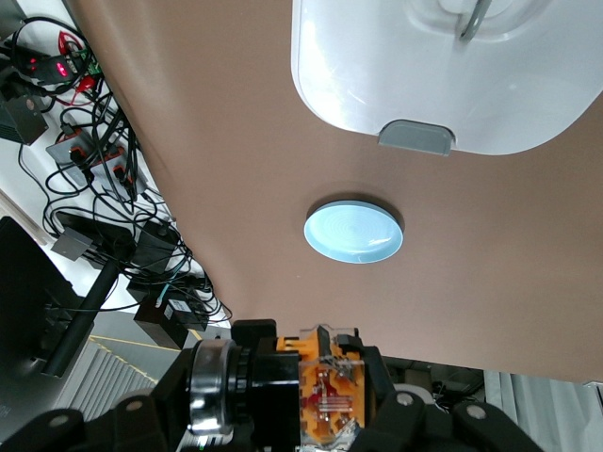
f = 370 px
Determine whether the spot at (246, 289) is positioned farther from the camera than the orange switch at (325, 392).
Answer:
yep
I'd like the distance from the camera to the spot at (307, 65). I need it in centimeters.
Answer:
29.1 cm
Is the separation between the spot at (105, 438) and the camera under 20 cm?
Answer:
yep
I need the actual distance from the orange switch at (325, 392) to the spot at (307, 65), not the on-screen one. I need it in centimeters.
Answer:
24.9 cm
